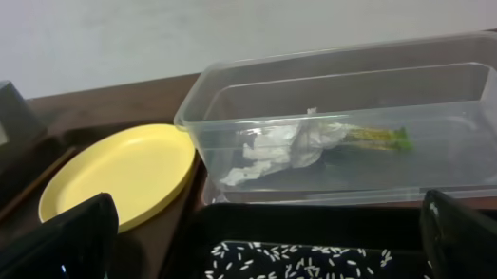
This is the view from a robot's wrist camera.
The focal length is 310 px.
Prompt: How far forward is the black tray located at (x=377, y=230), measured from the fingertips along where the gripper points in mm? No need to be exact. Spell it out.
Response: One hundred twelve millimetres

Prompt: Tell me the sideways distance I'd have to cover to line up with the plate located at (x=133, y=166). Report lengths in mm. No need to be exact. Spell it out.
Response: One hundred seventy-one millimetres left

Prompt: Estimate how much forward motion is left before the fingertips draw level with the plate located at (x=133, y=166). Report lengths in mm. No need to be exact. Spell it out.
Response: Two hundred sixty-one millimetres

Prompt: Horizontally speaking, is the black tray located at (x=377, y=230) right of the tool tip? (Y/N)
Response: Y

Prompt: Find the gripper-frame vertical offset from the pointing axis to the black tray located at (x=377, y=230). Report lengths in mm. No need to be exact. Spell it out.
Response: One hundred twenty-one millimetres down

